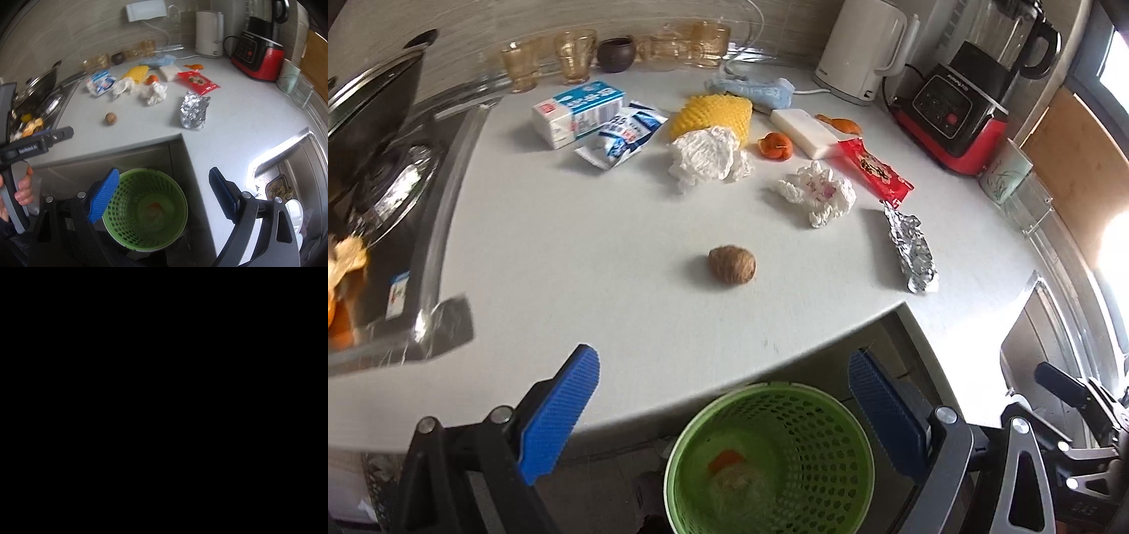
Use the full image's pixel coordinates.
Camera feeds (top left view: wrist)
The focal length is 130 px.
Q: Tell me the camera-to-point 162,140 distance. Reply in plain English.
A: It's 272 mm away.
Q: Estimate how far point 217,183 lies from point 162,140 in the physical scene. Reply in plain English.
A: I get 189 mm.
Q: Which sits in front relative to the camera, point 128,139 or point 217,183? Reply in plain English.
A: Point 217,183 is closer to the camera.
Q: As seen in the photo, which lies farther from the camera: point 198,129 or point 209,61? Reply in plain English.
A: Probably point 209,61.
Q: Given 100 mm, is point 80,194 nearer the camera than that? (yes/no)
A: yes
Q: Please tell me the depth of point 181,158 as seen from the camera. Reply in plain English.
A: It's roughly 382 mm from the lens.
